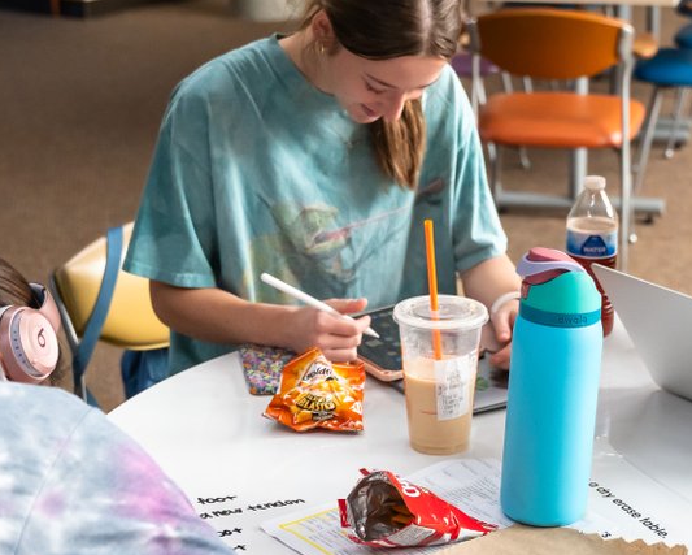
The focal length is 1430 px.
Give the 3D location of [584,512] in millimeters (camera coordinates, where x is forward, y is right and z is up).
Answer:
(1364, 232, -228)

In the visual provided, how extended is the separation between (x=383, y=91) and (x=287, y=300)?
0.34m

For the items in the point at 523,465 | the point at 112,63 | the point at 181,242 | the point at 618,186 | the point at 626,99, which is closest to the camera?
the point at 523,465

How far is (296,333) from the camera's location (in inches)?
70.3

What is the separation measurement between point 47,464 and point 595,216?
1.26 metres

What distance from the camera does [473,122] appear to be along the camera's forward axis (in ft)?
6.97

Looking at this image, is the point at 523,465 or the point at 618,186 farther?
the point at 618,186

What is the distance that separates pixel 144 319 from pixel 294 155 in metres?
0.54

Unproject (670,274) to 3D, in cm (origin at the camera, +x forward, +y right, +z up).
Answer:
(434, 100, 1)

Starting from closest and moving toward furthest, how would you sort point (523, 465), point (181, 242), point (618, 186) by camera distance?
point (523, 465)
point (181, 242)
point (618, 186)

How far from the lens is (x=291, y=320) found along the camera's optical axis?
1.79m

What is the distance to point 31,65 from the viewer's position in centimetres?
748

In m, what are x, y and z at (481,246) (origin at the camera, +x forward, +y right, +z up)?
(2.10, 0.20, 0.05)

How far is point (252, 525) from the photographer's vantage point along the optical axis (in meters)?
1.38

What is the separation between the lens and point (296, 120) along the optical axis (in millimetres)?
1986

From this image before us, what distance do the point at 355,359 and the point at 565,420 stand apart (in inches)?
18.8

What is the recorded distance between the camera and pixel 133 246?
1.97 m

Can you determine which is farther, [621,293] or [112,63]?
[112,63]

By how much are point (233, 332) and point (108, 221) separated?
3.17 meters

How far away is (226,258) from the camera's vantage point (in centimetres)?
199

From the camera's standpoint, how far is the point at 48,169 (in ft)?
18.5

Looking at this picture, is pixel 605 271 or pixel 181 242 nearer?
pixel 605 271

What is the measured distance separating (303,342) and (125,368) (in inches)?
25.3
